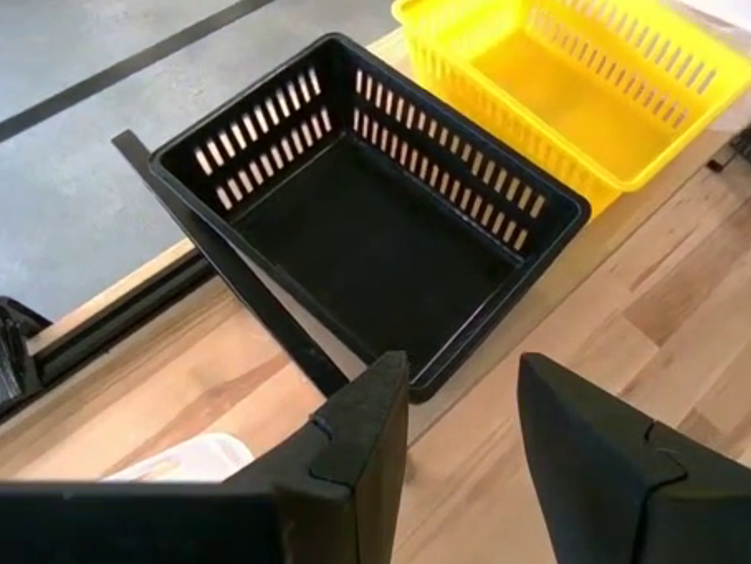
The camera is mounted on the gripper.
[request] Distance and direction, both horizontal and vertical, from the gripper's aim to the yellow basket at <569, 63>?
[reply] 0.084m right; 0.073m up.
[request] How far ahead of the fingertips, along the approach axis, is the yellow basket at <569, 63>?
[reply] 0.280m.
